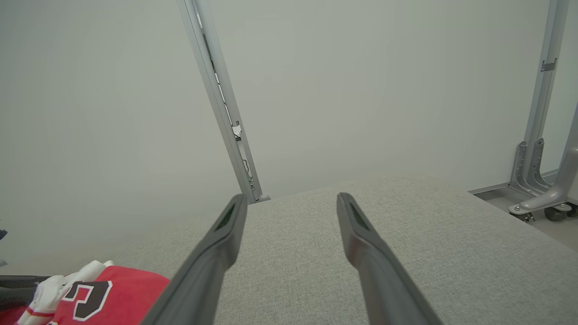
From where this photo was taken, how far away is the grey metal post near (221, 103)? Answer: I'd estimate 62.7 centimeters.
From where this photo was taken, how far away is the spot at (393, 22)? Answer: I'd estimate 59.1 centimeters.
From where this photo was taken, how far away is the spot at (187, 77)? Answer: I'd estimate 59.4 centimeters.
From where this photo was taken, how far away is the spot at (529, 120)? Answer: I'd estimate 71.0 centimeters.
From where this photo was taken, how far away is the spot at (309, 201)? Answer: I'd estimate 41.7 centimeters.
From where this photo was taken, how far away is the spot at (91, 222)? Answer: I'd estimate 70.5 centimeters.
